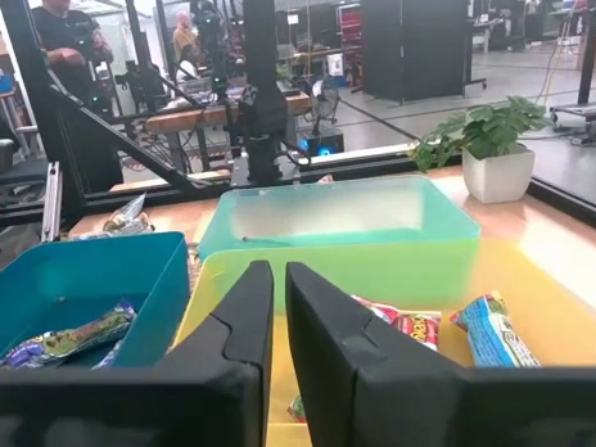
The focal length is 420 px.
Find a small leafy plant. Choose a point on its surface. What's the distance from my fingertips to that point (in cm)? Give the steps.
Where the fingertips would meet: at (286, 287), depth ≈ 10.9 cm
Small leafy plant: at (483, 130), depth ≈ 52.2 cm
Forward = object depth - fingertip depth = 52.2 - 10.9 = 41.3 cm
Right of the fingertips ≈ 29.0 cm
Down from the fingertips ≈ -12.7 cm
Straight-line distance = sqrt(forward^2 + right^2 + down^2) = sqrt(41.3^2 + 29.0^2 + (-12.7)^2) = 52.0 cm
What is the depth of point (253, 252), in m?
0.364
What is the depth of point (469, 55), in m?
4.068
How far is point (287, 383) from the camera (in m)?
0.316
